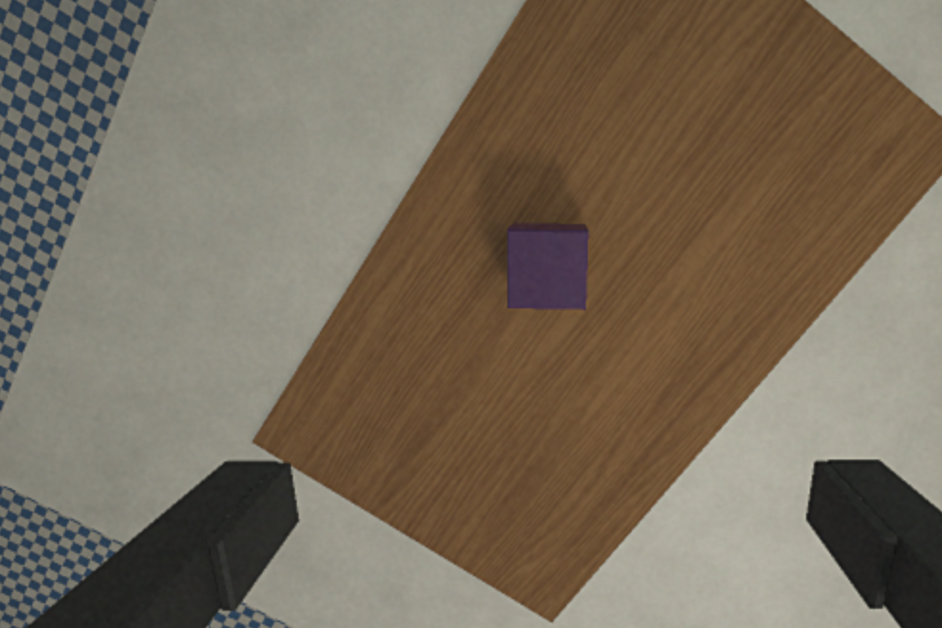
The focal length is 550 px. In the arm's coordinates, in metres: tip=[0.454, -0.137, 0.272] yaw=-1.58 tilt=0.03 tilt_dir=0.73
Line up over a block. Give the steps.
Block: pixel (546, 265)
Going straight down, the gripper lands at: (560, 263)
Offset right in the image ≈ -0.009 m
Offset up in the image ≈ -0.001 m
Image right, in the arm's axes = (cos(yaw), sin(yaw)) = (cos(-1.58), sin(-1.58)) = (-0.009, -1.000)
Image up, in the arm's axes = (-sin(yaw), cos(yaw)) = (1.000, -0.009)
Move = offset right × image right + offset up × image up = -0.009 × (-0.009, -1.000) + (-0.001) × (1.000, -0.009) = (-0.001, 0.009) m
Target = tip + move = (0.454, -0.137) + (-0.001, 0.009) = (0.453, -0.128) m
Distance to move = √((-0.001)² + 0.009²) = 0.009 m
Lined up to begin with (within 0.02 m)? 0.009 < 0.02, so yes
